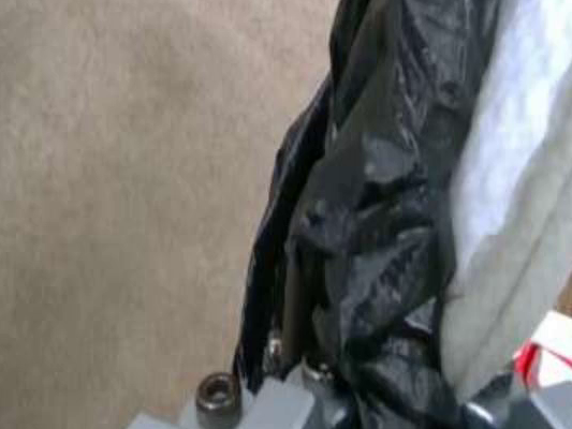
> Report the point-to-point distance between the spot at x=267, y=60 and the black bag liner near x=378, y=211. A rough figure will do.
about 30 inches
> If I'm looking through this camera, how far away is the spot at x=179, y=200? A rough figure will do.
about 26 inches
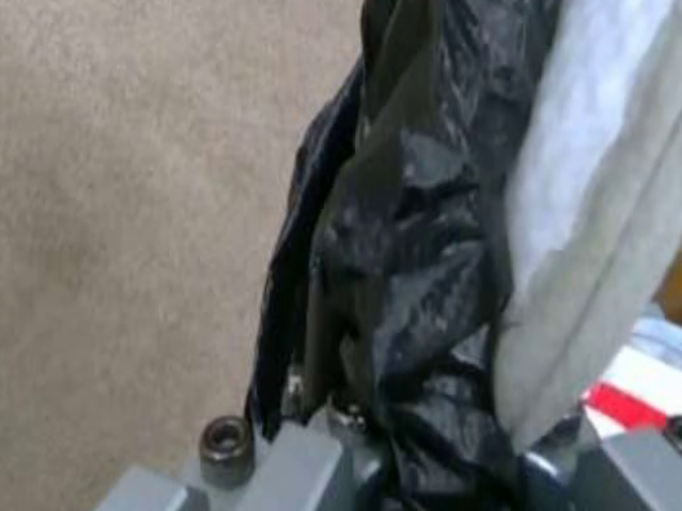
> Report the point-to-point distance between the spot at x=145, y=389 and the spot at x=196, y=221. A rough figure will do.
about 6 inches
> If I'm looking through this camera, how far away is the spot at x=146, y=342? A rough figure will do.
about 22 inches
